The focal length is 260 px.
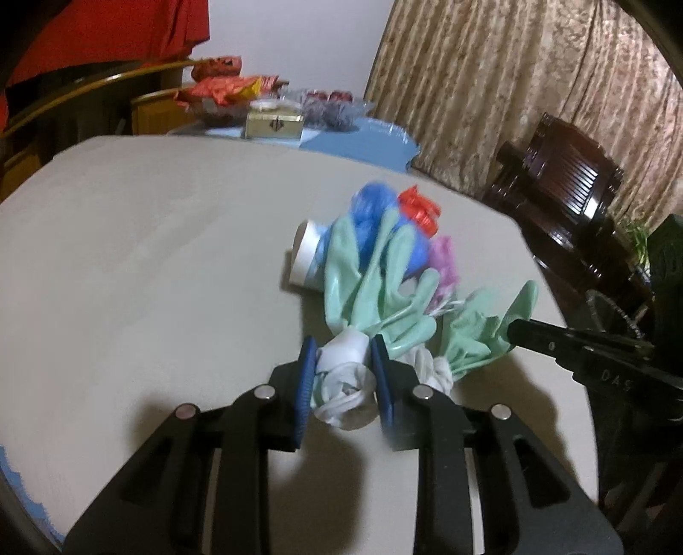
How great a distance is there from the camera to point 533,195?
133.3 centimetres

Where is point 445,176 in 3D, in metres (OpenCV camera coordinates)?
(0.855, -0.892, 2.013)

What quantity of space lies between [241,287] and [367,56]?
2.580 m

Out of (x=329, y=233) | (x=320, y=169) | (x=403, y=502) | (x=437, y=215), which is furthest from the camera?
(x=320, y=169)

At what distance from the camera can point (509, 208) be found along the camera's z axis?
106.4 cm

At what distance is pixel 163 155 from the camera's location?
36.3 cm

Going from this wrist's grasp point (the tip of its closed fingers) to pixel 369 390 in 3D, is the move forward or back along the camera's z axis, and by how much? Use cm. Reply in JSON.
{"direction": "back", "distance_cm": 3.4}

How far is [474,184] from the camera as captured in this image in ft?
6.138

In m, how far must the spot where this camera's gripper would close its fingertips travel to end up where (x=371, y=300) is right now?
0.036

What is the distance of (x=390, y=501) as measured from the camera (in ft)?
0.372

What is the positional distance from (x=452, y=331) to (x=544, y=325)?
0.069 meters

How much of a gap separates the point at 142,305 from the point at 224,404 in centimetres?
10.9

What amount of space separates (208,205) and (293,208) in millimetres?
104

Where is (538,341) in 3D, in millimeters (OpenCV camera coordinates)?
(129, 40, 137)

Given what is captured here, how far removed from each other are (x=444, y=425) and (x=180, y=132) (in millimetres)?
698

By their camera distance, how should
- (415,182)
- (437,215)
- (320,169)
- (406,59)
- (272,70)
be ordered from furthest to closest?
1. (406,59)
2. (272,70)
3. (415,182)
4. (320,169)
5. (437,215)

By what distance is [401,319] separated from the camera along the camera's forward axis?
0.147m

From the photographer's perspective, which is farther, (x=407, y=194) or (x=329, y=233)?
(x=407, y=194)

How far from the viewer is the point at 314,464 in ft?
0.409

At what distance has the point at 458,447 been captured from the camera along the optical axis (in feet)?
0.173

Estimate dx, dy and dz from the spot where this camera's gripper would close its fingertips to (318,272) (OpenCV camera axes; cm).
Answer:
(-1.9, -4.1, 5.7)

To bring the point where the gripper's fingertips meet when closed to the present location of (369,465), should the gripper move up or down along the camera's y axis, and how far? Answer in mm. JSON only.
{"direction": "down", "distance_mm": 77}

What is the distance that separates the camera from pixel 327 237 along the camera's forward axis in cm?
19.3

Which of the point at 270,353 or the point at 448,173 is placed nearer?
the point at 270,353

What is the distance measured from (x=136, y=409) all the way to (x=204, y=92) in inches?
26.66

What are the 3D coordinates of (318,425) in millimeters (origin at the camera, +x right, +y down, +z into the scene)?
(-16, 88, 143)

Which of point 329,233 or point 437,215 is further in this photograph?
point 437,215
